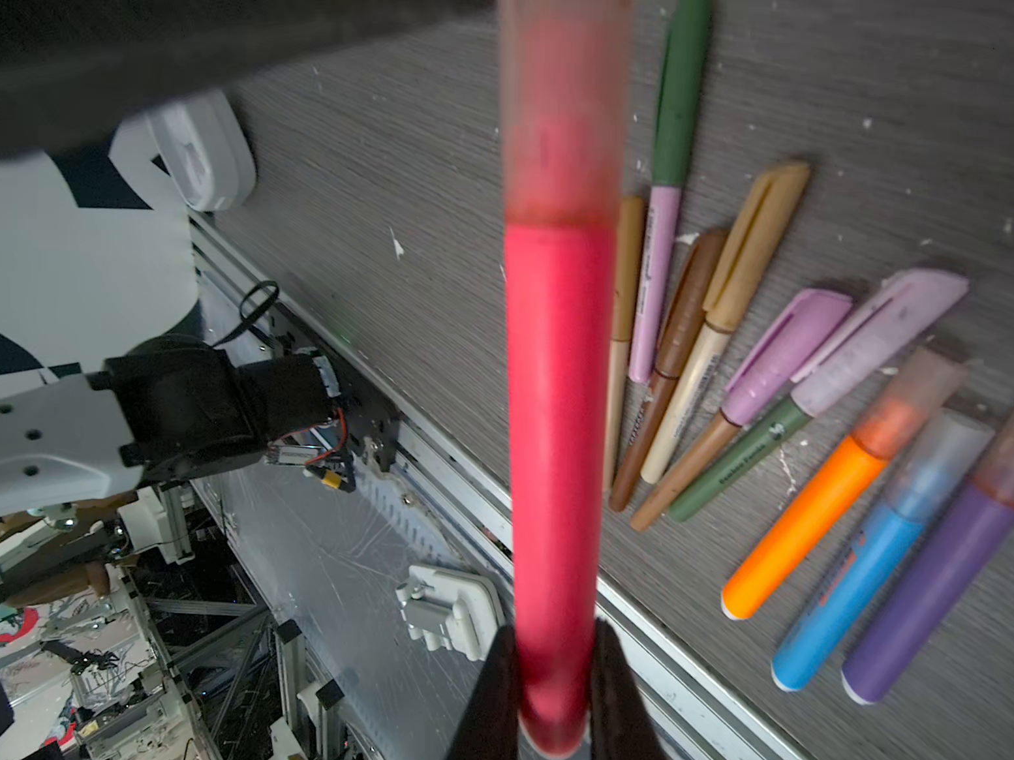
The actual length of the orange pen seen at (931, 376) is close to 13 cm.
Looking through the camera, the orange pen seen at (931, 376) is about 14 cm away.
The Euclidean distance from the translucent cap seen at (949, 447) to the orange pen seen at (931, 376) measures 2 cm.
